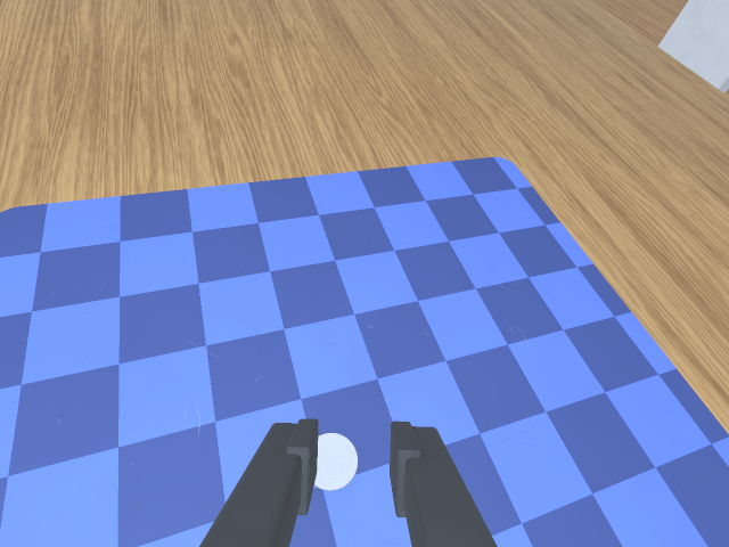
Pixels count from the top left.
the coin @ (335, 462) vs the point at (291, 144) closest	coin @ (335, 462)
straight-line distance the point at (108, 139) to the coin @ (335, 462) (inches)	10.0
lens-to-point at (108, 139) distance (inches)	11.0
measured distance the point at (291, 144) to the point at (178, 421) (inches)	7.9
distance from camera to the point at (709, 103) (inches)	17.3
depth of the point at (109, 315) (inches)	8.0
